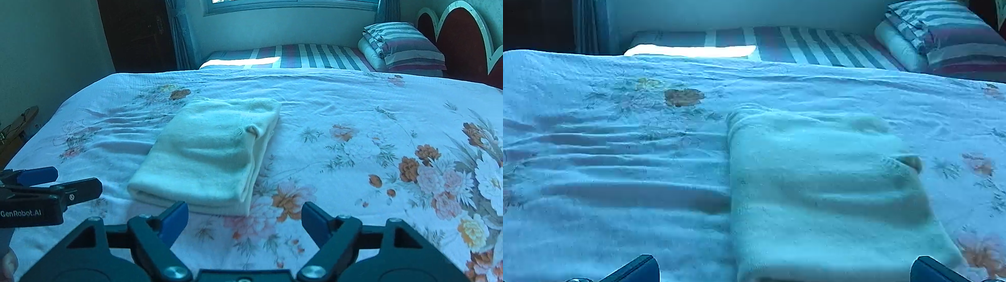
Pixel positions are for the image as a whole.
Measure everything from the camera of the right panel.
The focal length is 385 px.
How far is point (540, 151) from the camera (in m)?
0.410
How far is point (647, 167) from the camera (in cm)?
41.0
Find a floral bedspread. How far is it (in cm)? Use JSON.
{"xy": [556, 172], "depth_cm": 38.3}
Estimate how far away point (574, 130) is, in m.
0.456
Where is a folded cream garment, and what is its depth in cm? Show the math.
Location: (828, 202)
Edge pixels: (730, 207), (929, 200)
Apparent size = √((929 − 730)² + (207 − 200)²) = 199 px
Real size ≈ 18.4 cm
Distance = focal length × real size / apparent size = 385 × 18.4 / 199 = 35.6 cm
